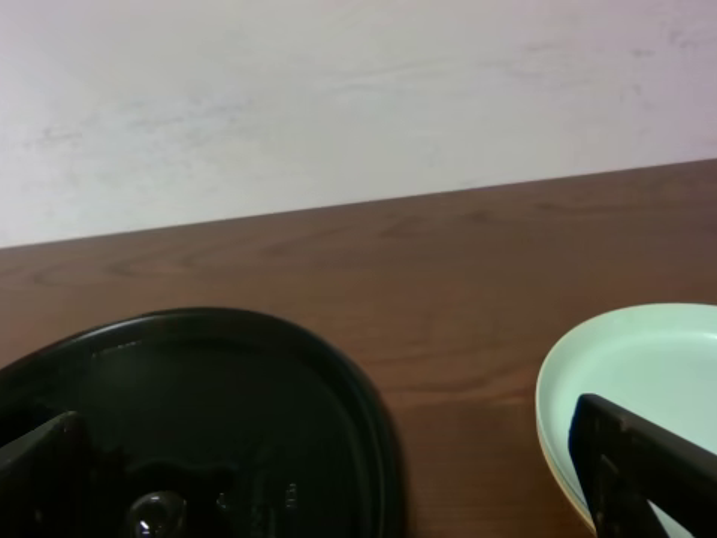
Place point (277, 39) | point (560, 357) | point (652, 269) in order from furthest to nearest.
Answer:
1. point (277, 39)
2. point (652, 269)
3. point (560, 357)

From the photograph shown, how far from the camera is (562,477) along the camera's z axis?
24.8cm

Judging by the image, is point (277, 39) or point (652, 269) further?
point (277, 39)

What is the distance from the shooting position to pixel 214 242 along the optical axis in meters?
0.575

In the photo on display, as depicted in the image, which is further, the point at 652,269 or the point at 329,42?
the point at 329,42

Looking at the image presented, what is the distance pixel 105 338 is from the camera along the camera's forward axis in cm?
40.1

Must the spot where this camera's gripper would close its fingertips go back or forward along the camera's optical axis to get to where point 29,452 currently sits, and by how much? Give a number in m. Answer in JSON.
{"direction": "back", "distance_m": 0.022}

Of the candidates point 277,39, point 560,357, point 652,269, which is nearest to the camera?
point 560,357

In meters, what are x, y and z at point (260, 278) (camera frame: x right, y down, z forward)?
(-0.101, 0.010, 0.492)

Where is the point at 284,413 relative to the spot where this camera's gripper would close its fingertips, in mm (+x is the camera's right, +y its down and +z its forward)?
(-42, 64, 232)

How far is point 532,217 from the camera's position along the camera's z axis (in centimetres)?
53.2

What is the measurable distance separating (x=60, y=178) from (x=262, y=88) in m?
0.295

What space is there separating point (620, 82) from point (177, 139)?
512 millimetres

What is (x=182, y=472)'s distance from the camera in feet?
0.955

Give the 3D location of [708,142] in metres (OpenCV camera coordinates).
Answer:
(0.401, -0.146, 0.590)

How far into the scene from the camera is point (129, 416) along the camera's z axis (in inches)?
13.26

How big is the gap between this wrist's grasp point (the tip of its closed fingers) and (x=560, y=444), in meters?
0.222

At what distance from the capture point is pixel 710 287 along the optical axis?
39.7cm

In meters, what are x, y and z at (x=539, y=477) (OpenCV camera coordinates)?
(0.098, 0.114, 0.272)

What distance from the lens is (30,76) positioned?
531mm

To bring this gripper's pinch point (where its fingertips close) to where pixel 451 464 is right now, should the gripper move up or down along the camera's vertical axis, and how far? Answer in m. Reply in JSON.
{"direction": "down", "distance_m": 0.078}

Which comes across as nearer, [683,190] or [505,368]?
[505,368]

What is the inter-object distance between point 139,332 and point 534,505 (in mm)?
324

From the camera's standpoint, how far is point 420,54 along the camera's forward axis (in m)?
0.537

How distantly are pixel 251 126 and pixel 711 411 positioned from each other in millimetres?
497

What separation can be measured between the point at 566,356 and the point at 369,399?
12.6 centimetres

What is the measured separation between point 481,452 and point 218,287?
0.305 m
